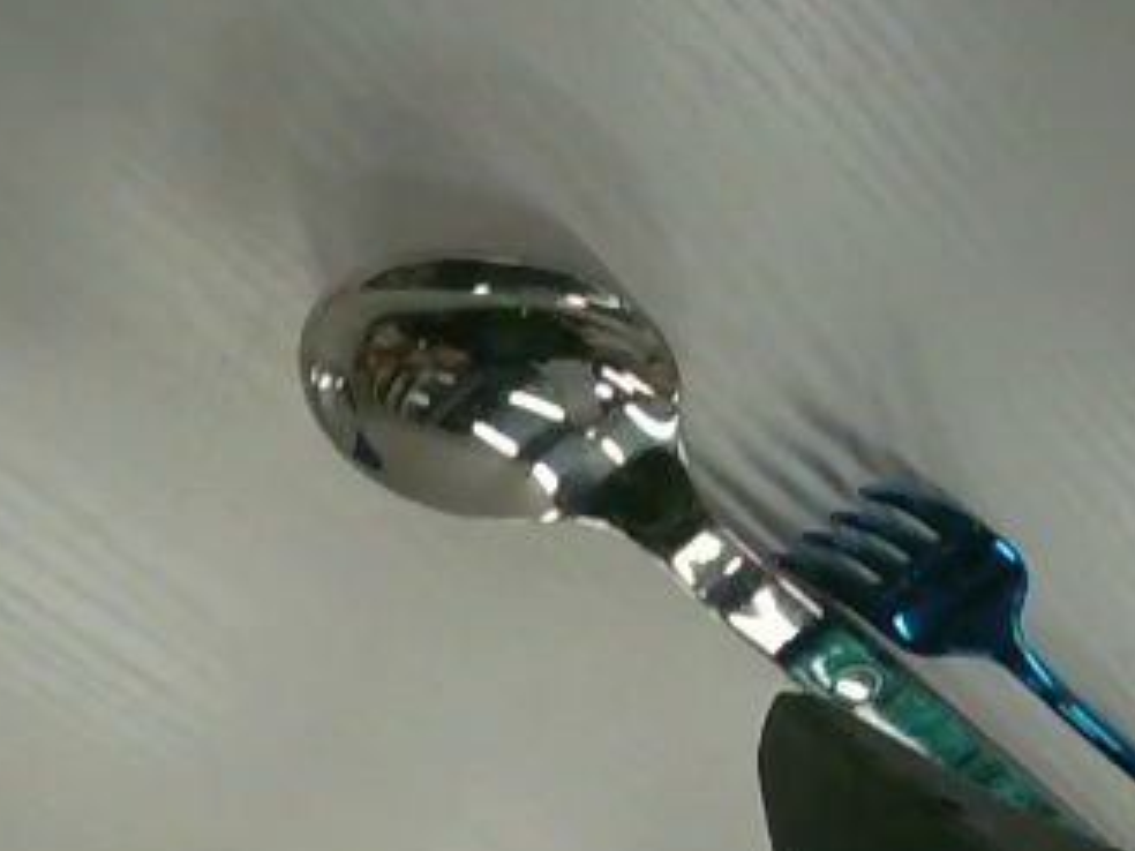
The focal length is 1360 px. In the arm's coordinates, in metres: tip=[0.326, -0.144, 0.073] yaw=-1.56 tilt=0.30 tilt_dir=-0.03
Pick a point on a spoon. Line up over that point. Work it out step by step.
Spoon: at (493, 385)
Where the gripper would land: (353, 482)
Offset right in the picture ≈ 0.018 m
Offset up in the picture ≈ 0.018 m
Picture right, in the arm's axes = (cos(yaw), sin(yaw)) = (cos(-1.56), sin(-1.56)) = (0.011, -1.000)
Picture up, in the arm's axes = (-sin(yaw), cos(yaw)) = (1.000, 0.011)
Move = offset right × picture right + offset up × picture up = 0.018 × (0.011, -1.000) + 0.018 × (1.000, 0.011) = (0.018, -0.018) m
New position = tip + move = (0.326, -0.144) + (0.018, -0.018) = (0.344, -0.162) m
Length of the move = √(0.018² + (-0.018)²) = 0.025 m
Lined up before moving (within 0.02 m)? 0.025 ≥ 0.02, so no
